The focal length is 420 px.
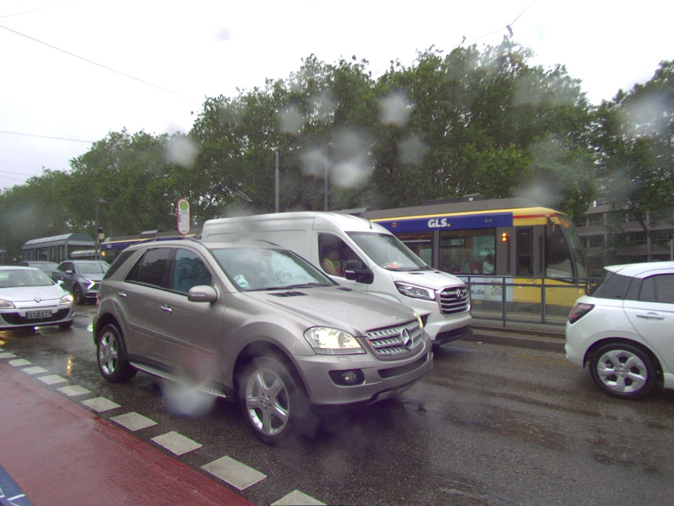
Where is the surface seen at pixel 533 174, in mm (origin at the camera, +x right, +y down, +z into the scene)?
(14393, -5583, 31663)

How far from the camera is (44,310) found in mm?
8586

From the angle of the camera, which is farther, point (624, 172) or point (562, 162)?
point (624, 172)

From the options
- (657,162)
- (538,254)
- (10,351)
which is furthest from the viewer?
(657,162)

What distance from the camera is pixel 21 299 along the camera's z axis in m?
8.39

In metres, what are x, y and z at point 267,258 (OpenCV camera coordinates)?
(-0.80, 0.06, 4.76)

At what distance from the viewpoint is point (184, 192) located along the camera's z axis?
45.4m

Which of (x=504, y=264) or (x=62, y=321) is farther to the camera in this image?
(x=504, y=264)

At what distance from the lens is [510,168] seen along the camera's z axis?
30123 millimetres

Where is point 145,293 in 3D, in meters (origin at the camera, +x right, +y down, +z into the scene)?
(-2.15, 0.44, 4.59)

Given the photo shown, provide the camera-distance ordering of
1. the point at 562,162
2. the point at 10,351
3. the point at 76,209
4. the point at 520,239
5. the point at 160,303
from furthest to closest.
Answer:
1. the point at 76,209
2. the point at 562,162
3. the point at 520,239
4. the point at 10,351
5. the point at 160,303

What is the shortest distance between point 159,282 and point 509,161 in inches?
1170

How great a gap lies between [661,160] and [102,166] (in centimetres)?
6285

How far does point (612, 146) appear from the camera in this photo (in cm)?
4372

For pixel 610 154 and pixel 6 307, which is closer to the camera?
pixel 6 307

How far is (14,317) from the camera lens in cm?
824

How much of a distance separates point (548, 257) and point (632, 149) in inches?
1498

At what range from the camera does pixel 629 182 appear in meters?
41.6

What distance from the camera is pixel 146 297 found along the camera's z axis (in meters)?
4.50

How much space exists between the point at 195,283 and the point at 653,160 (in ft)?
159

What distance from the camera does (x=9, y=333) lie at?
8.38 metres

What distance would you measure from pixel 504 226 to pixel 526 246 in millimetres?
750

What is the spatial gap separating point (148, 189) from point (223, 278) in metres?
50.8
